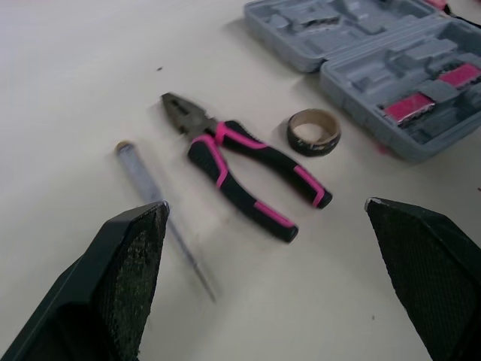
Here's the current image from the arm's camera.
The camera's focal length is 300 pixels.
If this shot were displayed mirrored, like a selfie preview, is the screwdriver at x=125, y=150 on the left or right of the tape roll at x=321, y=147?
right
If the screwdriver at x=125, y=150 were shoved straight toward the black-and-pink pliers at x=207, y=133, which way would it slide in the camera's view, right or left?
right
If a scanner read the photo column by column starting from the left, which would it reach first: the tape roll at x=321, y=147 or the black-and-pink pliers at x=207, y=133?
the black-and-pink pliers
